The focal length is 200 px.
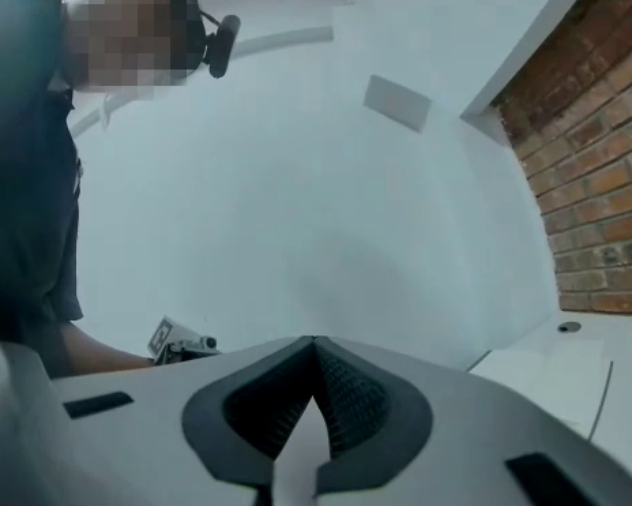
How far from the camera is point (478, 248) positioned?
0.522 meters

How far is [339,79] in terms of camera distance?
67.9 cm

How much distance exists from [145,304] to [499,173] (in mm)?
1215

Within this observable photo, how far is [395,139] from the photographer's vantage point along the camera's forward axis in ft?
2.102

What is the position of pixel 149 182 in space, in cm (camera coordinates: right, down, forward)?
(-65.2, -26.5, 65.0)

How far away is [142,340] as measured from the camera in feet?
1.912

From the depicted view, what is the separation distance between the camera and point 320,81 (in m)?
0.680

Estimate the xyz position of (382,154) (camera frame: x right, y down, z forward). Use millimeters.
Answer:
(225, -332, 636)

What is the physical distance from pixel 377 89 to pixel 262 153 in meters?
0.451

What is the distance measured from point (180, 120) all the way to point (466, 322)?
1317 mm

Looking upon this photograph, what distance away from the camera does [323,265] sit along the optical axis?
600mm

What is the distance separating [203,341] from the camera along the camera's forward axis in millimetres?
298

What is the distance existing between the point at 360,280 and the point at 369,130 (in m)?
0.522

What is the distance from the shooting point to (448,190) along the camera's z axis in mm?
590

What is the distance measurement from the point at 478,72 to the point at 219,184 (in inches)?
33.17

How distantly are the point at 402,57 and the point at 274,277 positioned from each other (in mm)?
855

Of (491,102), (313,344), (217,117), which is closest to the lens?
(313,344)

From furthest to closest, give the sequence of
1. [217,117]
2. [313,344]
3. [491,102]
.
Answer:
1. [217,117]
2. [491,102]
3. [313,344]

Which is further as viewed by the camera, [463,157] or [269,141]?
[269,141]

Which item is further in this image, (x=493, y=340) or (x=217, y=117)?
(x=217, y=117)

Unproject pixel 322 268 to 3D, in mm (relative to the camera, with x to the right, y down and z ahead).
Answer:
(18, 44, 599)

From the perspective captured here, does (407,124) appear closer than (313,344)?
No

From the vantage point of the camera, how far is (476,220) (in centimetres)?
50.8
